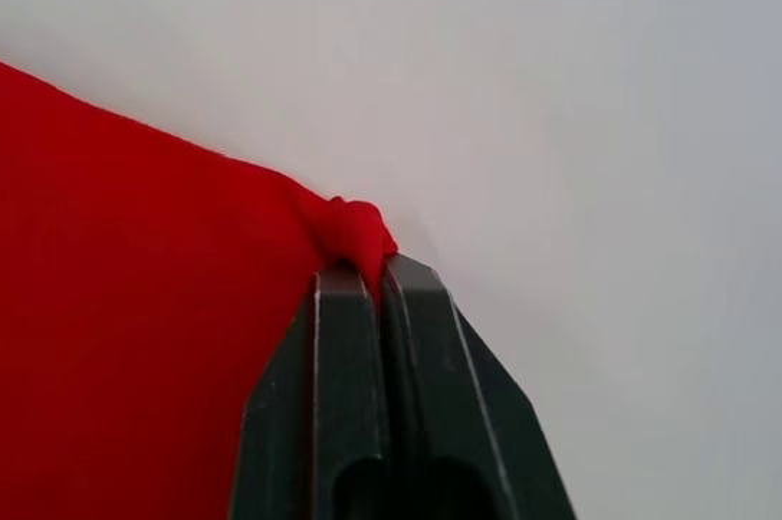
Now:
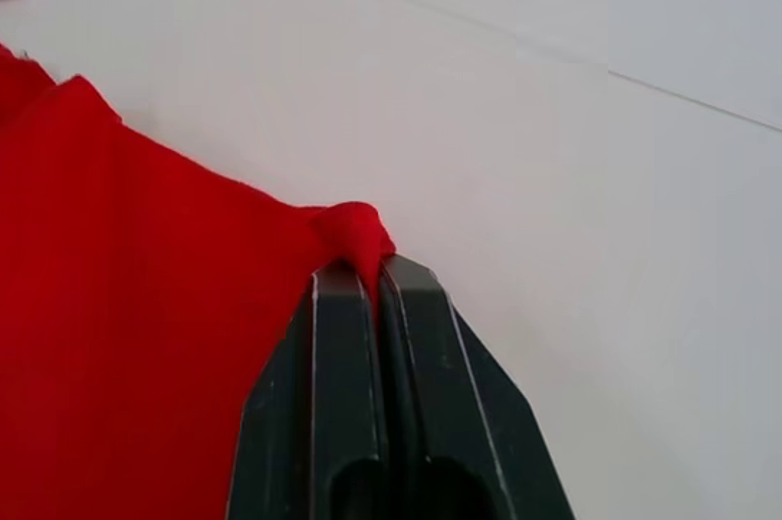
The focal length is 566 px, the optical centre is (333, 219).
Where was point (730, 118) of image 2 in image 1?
out of view
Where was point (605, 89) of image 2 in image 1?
out of view
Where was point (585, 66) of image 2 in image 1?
out of view
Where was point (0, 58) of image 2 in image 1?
out of view
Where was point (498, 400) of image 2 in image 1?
on the gripper
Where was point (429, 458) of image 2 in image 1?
on the gripper
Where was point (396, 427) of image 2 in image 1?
on the gripper
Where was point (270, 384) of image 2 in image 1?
on the gripper
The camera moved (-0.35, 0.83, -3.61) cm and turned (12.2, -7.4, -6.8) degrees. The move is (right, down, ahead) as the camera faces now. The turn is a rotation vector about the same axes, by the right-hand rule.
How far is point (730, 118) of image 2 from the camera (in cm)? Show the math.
Match in image 1: out of view, so can't triangulate
Estimated depth ≈ 16.6 cm
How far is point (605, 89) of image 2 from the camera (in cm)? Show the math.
Match in image 1: out of view, so can't triangulate
Estimated depth ≈ 17.9 cm
